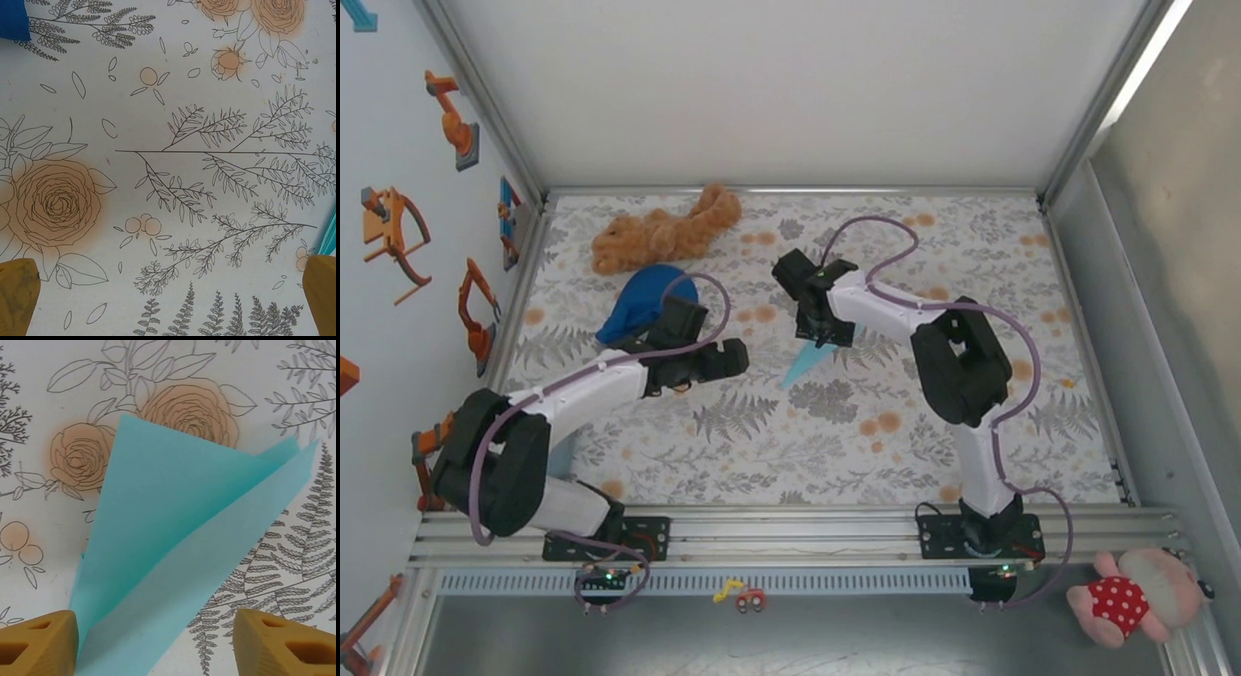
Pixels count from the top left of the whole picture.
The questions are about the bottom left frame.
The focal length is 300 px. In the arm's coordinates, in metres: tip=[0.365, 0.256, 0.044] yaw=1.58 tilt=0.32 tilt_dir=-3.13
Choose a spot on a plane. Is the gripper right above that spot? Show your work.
Plane: at (192, 526)
Spot straight below the gripper: (156, 594)
Error right in the picture: about 0.014 m
Error up in the picture: about 0.028 m
Picture right, in the arm's axes = (cos(yaw), sin(yaw)) = (cos(1.58), sin(1.58)) = (-0.009, 1.000)
Picture up, in the arm's axes = (-sin(yaw), cos(yaw)) = (-1.000, -0.009)
Move = error right * picture right + error up * picture up = 0.014 * (-0.009, 1.000) + 0.028 * (-1.000, -0.009) = (-0.028, 0.014) m
New position = tip + move = (0.365, 0.256) + (-0.028, 0.014) = (0.337, 0.270) m
Distance to move = sqrt((-0.028)^2 + 0.014^2) = 0.031 m
Lined up (within 0.02 m)? 0.031 >= 0.02, so no
